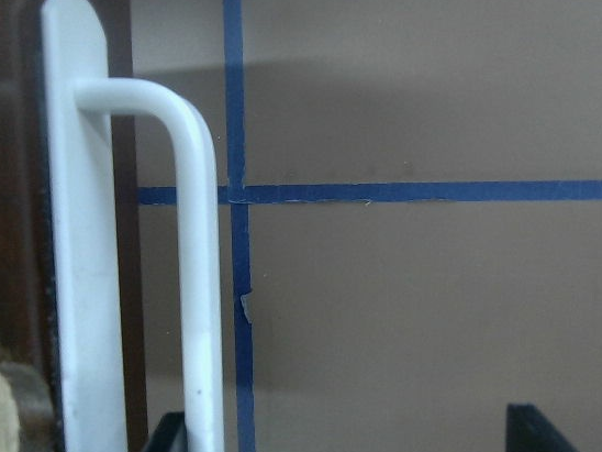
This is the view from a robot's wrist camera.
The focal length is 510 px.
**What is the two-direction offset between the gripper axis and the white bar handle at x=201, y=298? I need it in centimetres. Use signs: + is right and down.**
-4.2, -4.2

